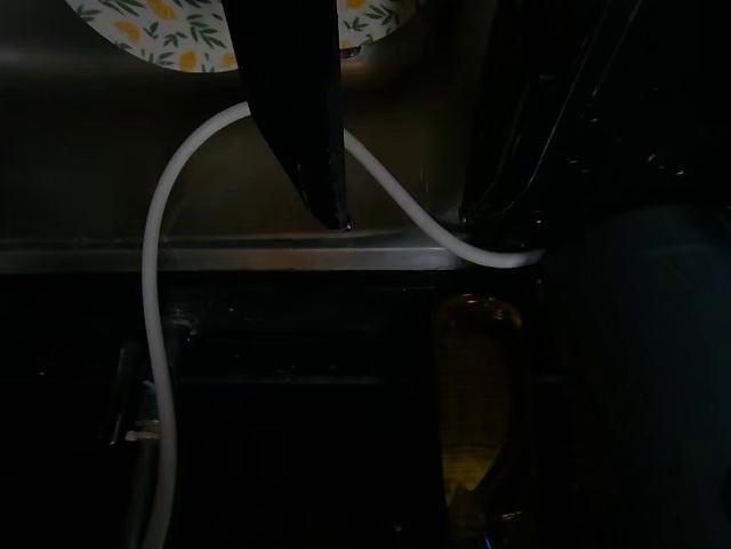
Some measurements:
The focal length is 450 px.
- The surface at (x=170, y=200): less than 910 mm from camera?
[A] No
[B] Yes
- B
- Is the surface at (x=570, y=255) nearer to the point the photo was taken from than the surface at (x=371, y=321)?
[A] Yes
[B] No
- A
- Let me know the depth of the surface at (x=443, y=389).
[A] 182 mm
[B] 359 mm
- B
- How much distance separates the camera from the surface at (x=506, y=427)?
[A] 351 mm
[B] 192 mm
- A
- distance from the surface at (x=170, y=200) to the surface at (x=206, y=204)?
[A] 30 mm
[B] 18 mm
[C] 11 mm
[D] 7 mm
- A
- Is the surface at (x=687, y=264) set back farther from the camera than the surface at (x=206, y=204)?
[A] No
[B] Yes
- A
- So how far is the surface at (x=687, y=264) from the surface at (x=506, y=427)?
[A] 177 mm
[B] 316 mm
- A
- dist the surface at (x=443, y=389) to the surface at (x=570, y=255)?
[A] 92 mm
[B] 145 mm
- B
